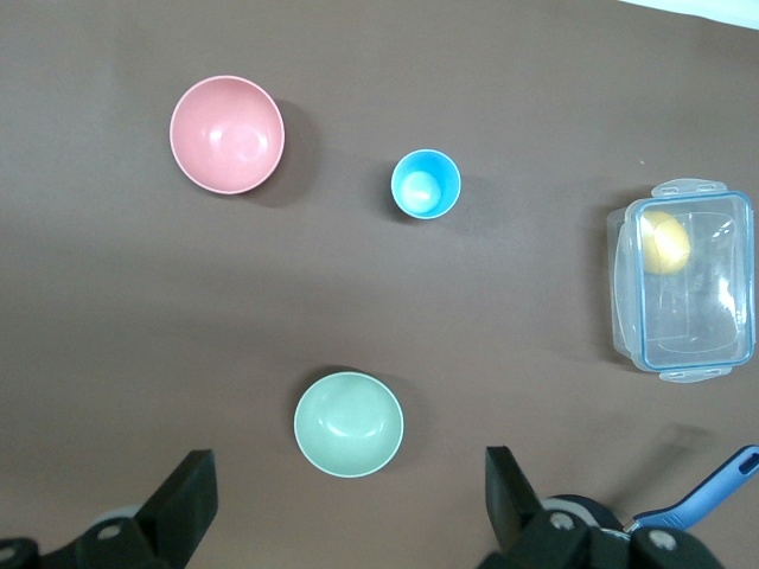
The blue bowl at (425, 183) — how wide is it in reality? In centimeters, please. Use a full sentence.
The blue bowl at (425, 183) is roughly 8 cm across.

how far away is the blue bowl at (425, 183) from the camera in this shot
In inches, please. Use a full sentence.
Looking through the camera, the blue bowl at (425, 183) is about 23 in away.

